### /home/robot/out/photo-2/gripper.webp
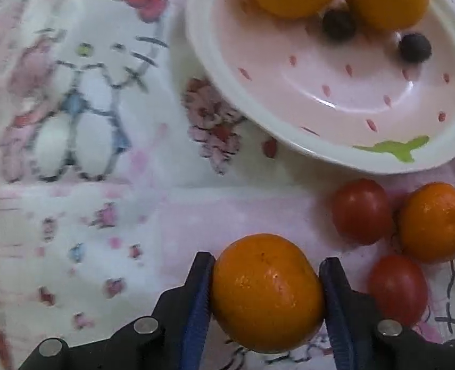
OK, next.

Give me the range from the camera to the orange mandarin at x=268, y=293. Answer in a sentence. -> It's roughly 3.7 inches from the lens.
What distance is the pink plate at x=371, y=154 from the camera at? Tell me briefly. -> About 5.9 inches.
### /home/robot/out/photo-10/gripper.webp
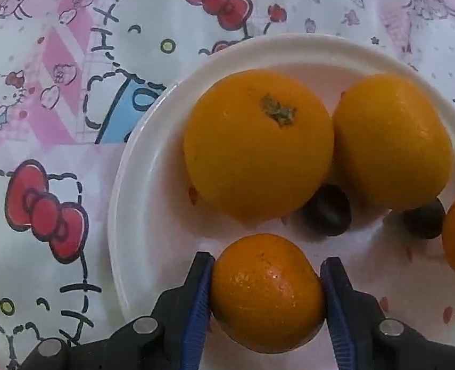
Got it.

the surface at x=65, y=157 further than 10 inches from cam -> no
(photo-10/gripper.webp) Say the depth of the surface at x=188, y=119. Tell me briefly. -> Looks like 5.2 inches.
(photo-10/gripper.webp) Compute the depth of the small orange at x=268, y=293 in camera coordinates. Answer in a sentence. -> It's roughly 3.7 inches from the lens.
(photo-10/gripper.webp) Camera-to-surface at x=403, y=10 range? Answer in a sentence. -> That's 7.1 inches.
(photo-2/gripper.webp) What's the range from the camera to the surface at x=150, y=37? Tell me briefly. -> Estimated at 6.5 inches.
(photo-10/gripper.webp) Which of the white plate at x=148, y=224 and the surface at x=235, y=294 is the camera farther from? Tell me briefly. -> the white plate at x=148, y=224
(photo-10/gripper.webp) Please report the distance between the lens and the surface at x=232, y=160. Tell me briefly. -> Estimated at 4.5 inches.
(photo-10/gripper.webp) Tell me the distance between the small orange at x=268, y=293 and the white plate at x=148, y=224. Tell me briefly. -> Looks like 2.4 inches.
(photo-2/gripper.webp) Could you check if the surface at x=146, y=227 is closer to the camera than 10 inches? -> yes
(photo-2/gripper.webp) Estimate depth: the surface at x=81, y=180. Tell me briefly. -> Around 5.7 inches.
